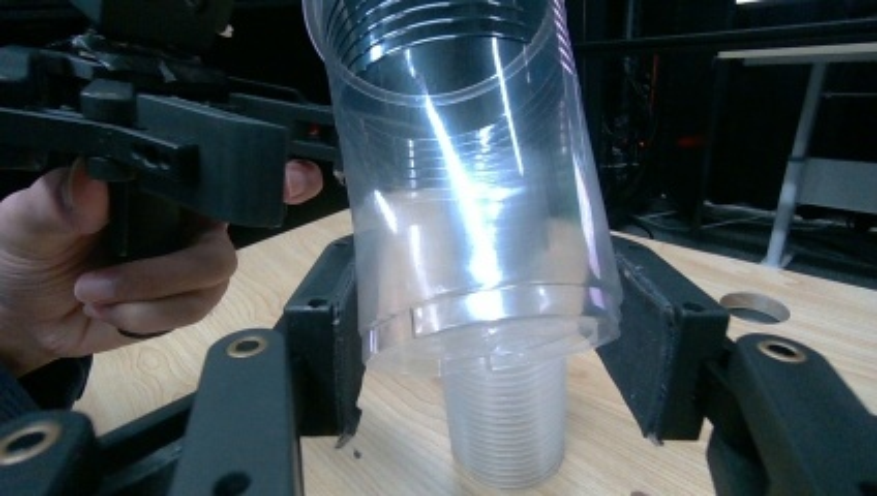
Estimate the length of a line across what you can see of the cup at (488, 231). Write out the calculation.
Actual size ≈ 4.4 cm
Edges: (356, 253), (603, 212)
Apparent size = √((603 - 356)² + (253 - 212)²) = 250 px
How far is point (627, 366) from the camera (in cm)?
8.8
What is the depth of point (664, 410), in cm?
7.7
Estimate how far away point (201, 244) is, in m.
0.184
